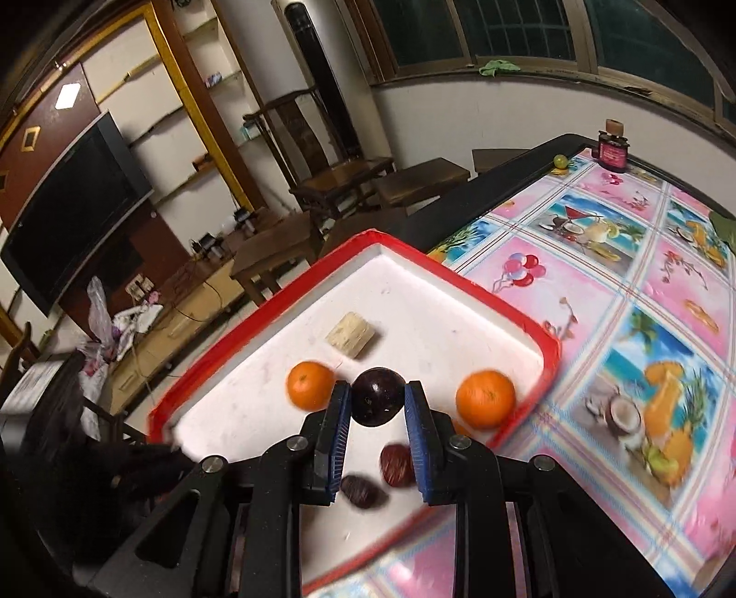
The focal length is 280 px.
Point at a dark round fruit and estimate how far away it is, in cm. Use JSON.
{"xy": [379, 387], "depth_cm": 12.5}
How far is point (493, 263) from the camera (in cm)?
25.2
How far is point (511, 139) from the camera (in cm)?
109.5
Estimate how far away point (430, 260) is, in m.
0.223
